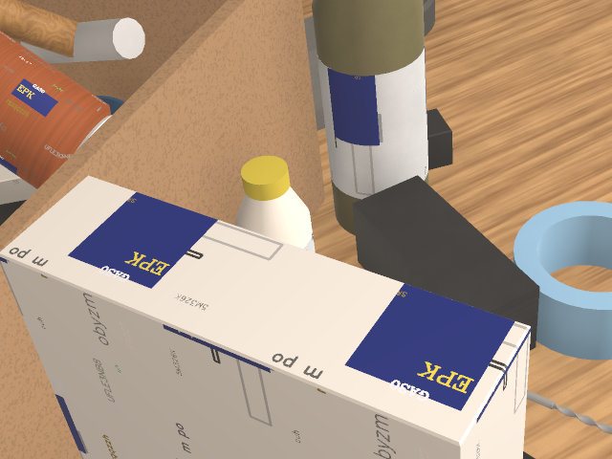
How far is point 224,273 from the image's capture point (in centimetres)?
35.9

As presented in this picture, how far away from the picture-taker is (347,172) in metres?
0.740

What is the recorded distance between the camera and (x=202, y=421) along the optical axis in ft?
1.226

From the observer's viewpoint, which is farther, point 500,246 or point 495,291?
point 500,246

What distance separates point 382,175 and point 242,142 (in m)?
0.120

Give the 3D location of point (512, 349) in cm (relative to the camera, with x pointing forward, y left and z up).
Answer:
(31.7, -6.6, -3.8)

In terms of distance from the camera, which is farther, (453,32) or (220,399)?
(453,32)

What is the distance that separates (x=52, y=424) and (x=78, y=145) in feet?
0.523

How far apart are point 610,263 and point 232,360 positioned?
45.7cm

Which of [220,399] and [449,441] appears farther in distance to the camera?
[220,399]

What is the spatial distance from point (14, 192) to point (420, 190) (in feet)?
0.926

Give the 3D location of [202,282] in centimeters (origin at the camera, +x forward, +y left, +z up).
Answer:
(35.6, 3.7, -1.9)

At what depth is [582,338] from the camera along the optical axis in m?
0.650

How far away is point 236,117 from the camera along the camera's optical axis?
0.649m

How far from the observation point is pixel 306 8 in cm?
106.1

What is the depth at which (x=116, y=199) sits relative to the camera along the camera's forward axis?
39.8cm

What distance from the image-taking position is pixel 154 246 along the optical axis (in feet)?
1.226
